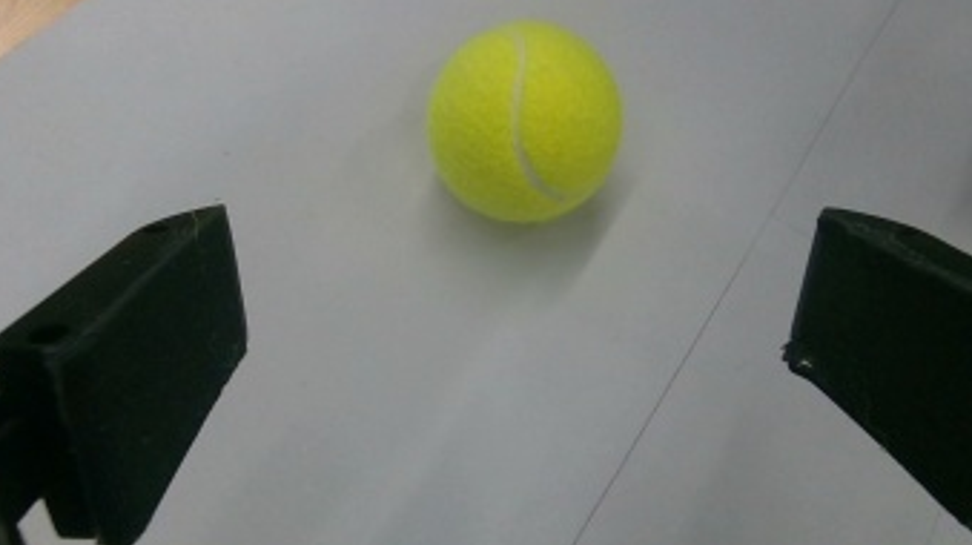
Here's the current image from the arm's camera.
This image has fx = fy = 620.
The ball at <526, 121>: how wide (millimetres)?
Answer:
~61 mm
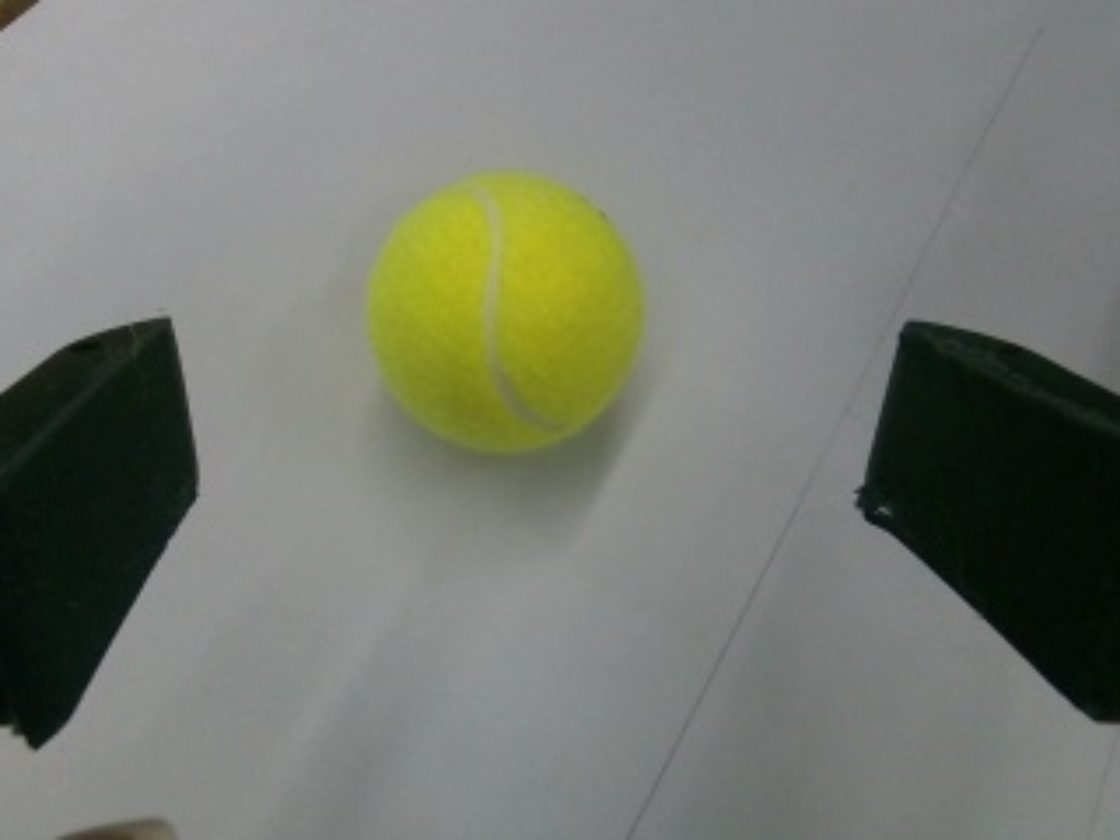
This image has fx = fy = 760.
The tennis ball at <505, 313>: how wide (millimetres)?
Answer:
~61 mm
